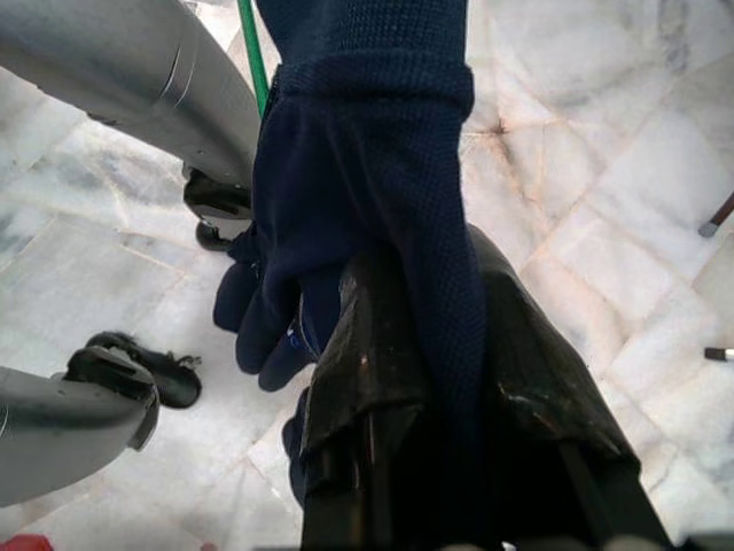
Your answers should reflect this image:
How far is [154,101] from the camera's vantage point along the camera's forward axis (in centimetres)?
27.6

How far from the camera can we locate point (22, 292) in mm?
712

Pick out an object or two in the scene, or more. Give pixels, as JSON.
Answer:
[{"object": "navy garment", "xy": [377, 207]}]

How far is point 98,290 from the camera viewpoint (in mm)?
725

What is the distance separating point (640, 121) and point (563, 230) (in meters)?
0.308

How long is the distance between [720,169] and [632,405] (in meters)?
0.529

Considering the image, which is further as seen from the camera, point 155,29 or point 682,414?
point 682,414

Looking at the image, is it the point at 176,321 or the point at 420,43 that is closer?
the point at 420,43

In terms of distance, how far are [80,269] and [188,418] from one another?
292 millimetres

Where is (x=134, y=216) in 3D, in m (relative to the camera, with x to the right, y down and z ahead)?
(-0.383, -0.088, 0.758)

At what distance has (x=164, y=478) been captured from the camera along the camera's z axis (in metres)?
0.690

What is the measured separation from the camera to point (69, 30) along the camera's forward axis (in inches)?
8.73

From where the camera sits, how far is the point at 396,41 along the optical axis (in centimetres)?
6.0

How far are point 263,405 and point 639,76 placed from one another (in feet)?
3.258

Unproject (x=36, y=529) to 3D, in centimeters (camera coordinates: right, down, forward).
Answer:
(-47.4, 37.1, 65.9)

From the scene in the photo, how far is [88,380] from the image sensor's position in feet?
1.324

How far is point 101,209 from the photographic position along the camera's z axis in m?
0.754

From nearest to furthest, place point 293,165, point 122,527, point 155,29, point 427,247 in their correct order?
point 427,247 → point 293,165 → point 155,29 → point 122,527
